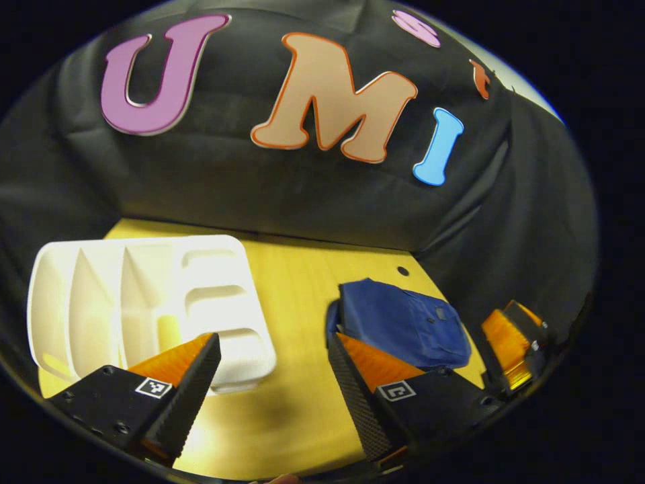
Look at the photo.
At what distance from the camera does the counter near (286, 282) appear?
54.0 cm
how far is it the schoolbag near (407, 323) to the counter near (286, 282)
32.1 cm
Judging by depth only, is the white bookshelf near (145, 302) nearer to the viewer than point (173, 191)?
yes
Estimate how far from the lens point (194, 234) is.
54.6 cm
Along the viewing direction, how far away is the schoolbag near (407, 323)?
42.7 cm
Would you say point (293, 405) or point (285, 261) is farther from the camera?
point (285, 261)
